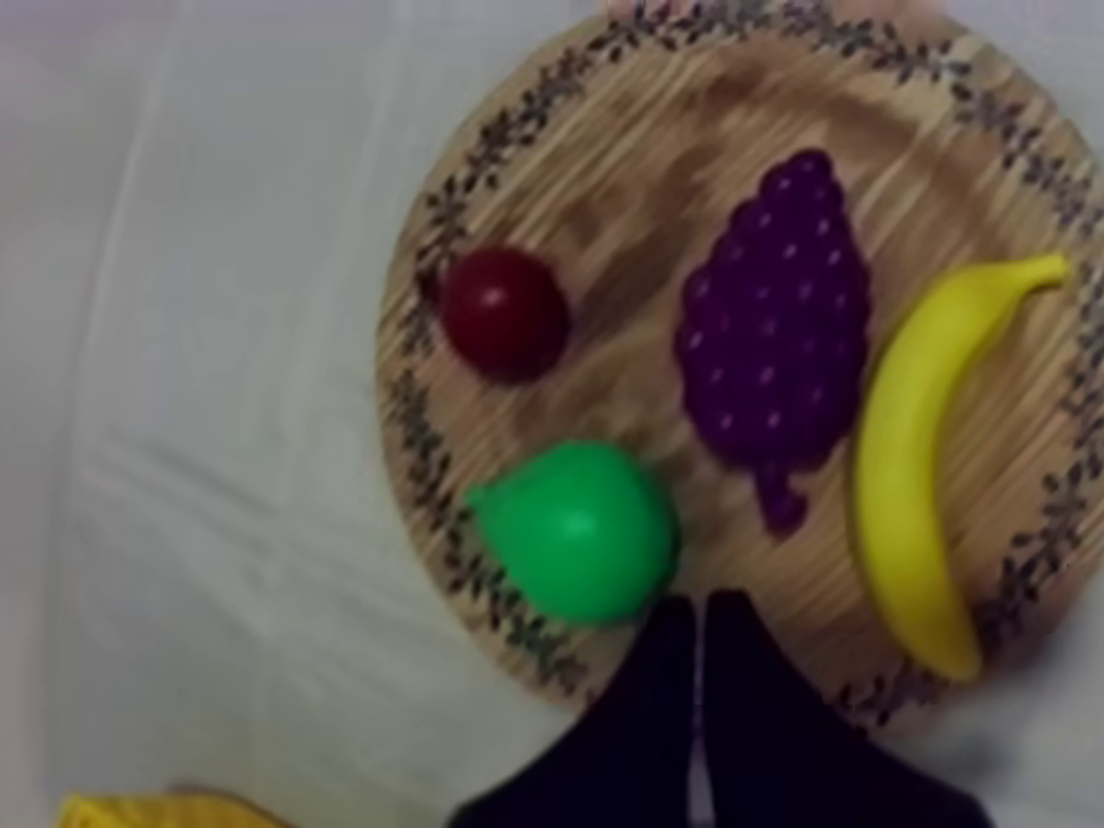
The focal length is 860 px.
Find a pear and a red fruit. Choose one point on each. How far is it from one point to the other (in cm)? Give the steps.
Pear: at (585, 529), depth ≈ 29.6 cm
Red fruit: at (503, 309), depth ≈ 32.3 cm
Gap across the image ≈ 8.8 cm
Depth gap = 32.3 - 29.6 = 2.7 cm
Straight-line distance = sqrt(gap across the image^2 + depth gap^2) = sqrt(8.8^2 + 2.7^2) = 9.2 cm
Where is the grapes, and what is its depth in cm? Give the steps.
Position in the image: (776, 331)
Edge pixels: (681, 321), (867, 356)
Size in pixels = sqrt((867 - 681)^2 + (356 - 321)^2) = 189 px
Real size ≈ 6.6 cm
Depth = focal length * real size / size in pixels = 860 * 6.6 / 189 = 30.0 cm
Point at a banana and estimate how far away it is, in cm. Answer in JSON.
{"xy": [922, 485], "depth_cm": 28.9}
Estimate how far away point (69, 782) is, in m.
0.471
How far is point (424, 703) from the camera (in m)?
0.384
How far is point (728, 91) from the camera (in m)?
0.340
